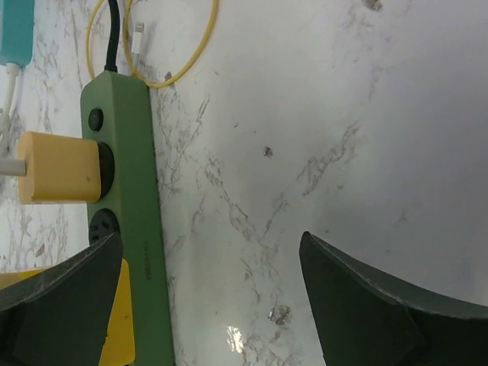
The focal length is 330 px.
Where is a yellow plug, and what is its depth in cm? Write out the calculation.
Position in the image: (62, 165)
Endpoints: (26, 167), (99, 166)
Apparent size = √((99 - 26)² + (167 - 166)²) = 73 px
Real size ≈ 4.3 cm
Depth = focal length · real size / apparent size = 330 · 4.3 / 73 = 19.4 cm
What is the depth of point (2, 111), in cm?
38.6
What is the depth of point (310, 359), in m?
0.156
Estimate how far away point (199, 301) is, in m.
0.202
